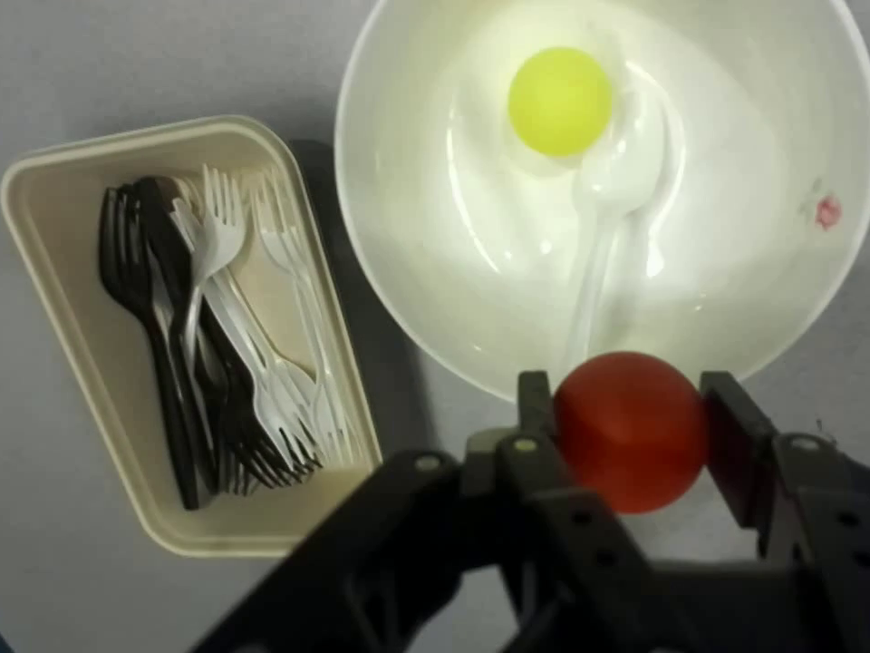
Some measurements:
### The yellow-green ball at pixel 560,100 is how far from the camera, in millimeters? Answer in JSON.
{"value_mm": 250}

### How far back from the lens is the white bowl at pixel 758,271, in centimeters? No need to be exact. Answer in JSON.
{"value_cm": 25}

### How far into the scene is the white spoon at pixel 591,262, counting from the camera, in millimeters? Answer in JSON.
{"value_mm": 270}

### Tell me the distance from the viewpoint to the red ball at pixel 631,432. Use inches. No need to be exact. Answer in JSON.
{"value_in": 6}

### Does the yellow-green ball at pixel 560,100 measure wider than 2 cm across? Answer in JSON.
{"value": true}

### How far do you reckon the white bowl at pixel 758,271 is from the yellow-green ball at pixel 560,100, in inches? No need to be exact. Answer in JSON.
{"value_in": 4}

